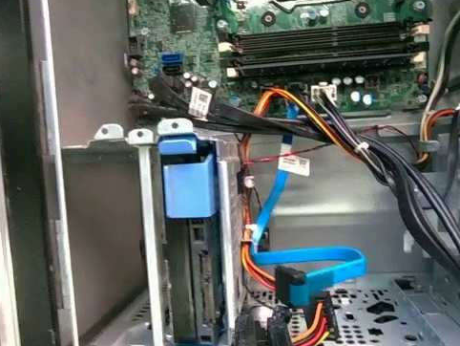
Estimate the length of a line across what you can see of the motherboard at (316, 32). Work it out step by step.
Physical size ≈ 23.8 cm
Opposite edges: (130, 32), (428, 32)
Apparent size = 428 - 130 = 298 px
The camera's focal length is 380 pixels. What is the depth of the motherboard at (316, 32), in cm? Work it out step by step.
Distance from the camera = focal length * physical size / apparent size = 380 * 23.8 / 298 = 30.3 cm
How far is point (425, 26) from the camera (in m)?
0.278
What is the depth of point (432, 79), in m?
0.297
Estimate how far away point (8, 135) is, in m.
0.176
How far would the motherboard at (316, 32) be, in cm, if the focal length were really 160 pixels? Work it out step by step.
Distance from the camera = focal length * physical size / apparent size = 160 * 23.8 / 298 = 12.8 cm
